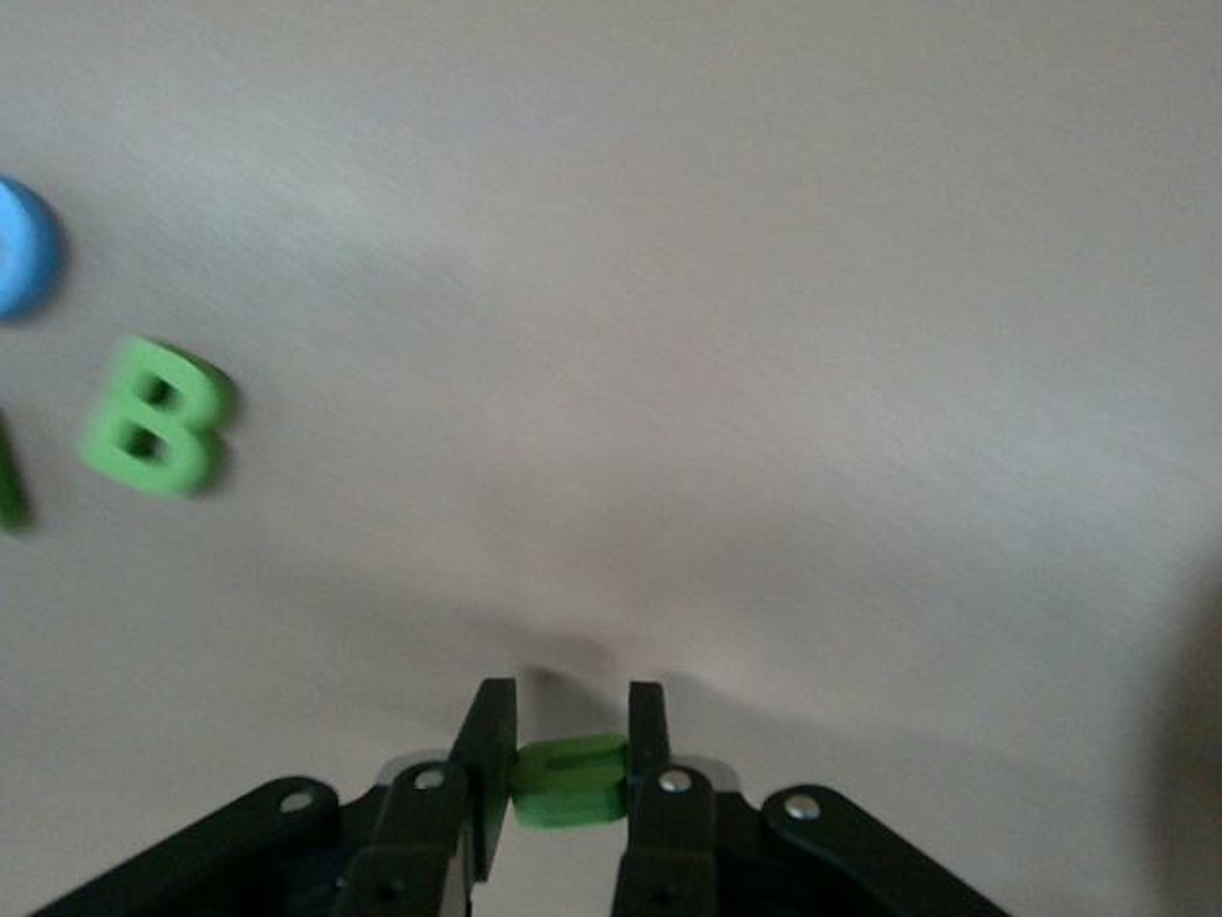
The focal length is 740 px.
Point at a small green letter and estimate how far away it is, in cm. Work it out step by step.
Location: (568, 780)
Edges: (568, 738), (568, 826)
Size in pixels = 826 − 738 = 88 px
Real size ≈ 1.7 cm
Depth = focal length × real size ÷ size in pixels = 740 × 1.7 ÷ 88 = 14.3 cm
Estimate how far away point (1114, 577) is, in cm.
16.9
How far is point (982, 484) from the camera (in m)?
0.167
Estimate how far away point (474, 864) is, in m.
0.124
